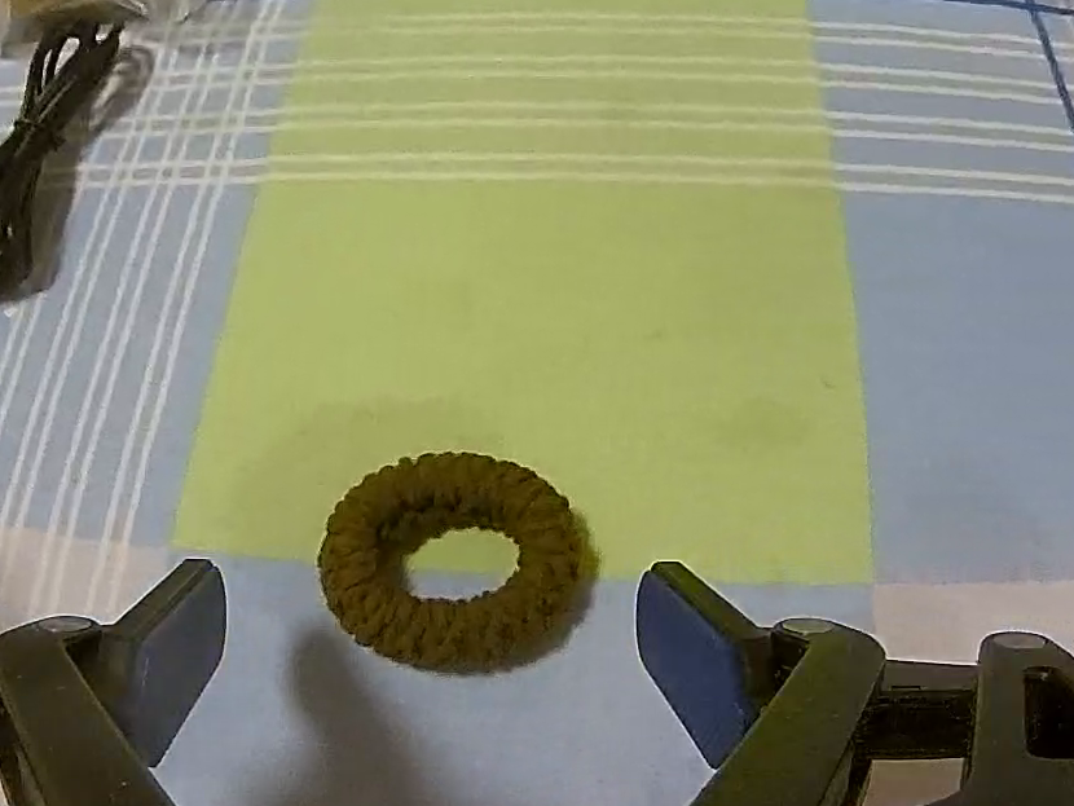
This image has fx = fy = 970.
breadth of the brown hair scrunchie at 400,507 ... 53 mm.
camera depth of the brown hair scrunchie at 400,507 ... 193 mm.
